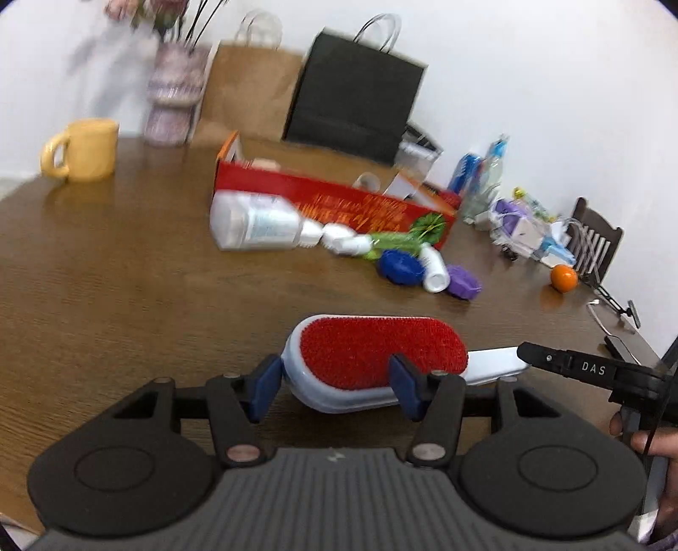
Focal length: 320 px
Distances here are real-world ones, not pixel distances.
Query: Determine the distance from the point at (311, 186) to the point at (523, 214).
Result: about 569mm
Query: Say the depth of the point at (523, 214).
Result: about 657mm
Query: Which of these two is further from the camera: the point at (284, 93), the point at (238, 213)?
Result: the point at (284, 93)
Query: Estimate how far from the lens the point at (456, 74) is.
Result: about 680mm
Query: How far are the point at (284, 93) and the point at (456, 74) from each other?
Result: about 470mm
